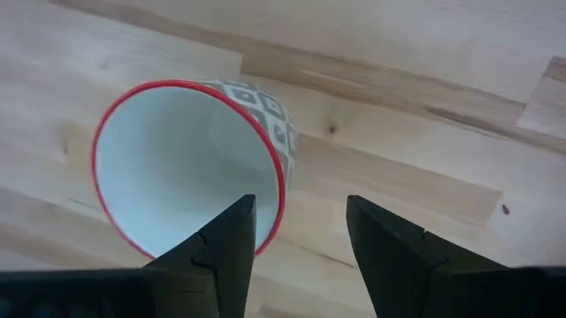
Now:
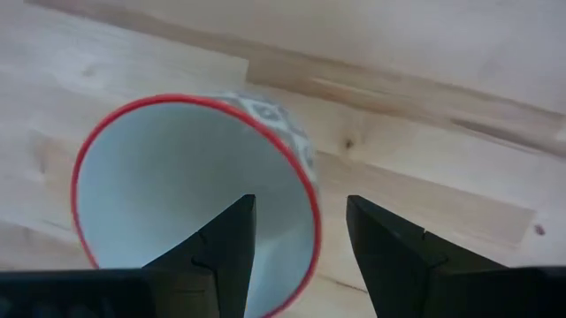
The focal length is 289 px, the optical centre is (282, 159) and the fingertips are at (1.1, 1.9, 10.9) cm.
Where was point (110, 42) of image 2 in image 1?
[122, 38]
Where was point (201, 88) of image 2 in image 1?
[198, 77]
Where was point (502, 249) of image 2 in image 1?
[471, 227]
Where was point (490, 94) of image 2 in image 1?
[460, 85]
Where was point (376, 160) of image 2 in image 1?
[358, 144]
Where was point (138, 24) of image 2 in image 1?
[147, 22]
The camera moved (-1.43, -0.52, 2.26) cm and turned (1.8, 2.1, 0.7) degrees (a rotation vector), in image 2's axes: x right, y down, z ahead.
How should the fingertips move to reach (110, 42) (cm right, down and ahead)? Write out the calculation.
Same point in image 1: (122, 38)
Lens distortion: small
Without the rotation = (122, 38) rotated by (-1.8, -2.1, -0.7) degrees = (109, 48)
Disparity in y = 48 - 42 = 6 px, too small to triangulate
Depth by eye ≈ 18.7 cm
Right of the camera ≈ -11.3 cm
Down from the camera ≈ -7.7 cm
From the fingertips = (right, down, depth) - fingertips = (-11.3, -7.7, 18.7) - (1.1, 1.9, 10.9) = (-12.4, -9.6, 7.8) cm
Would the fingertips close on that exact spot? no
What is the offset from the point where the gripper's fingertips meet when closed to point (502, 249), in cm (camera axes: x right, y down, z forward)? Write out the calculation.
Same point in image 1: (471, 227)
Lens distortion: small
Without the rotation = (471, 227) rotated by (-1.8, -2.1, -0.7) degrees = (458, 233)
Disparity in x = 458 - 502 = -44 px
Pixels from centre = 458 - 282 = 176 px
Depth = (focal length · move right - pixels from centre · move ahead) / disparity = (289 · (-1.43) - 176 · 2.26) / (-44) = (-413.27 - 397.76) / (-44) = -811.03 / (-44) = 18.4 cm
Right of the camera ≈ 14.3 cm
Down from the camera ≈ 5.8 cm
From the fingertips = (right, down, depth) - fingertips = (14.3, 5.8, 18.4) - (1.1, 1.9, 10.9) = (13.2, 3.9, 7.5) cm
Would the fingertips close on that exact spot? no
